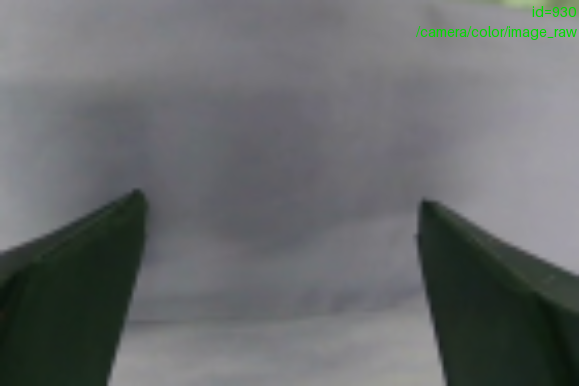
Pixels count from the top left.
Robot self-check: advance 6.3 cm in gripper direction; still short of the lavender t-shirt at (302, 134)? Nope.
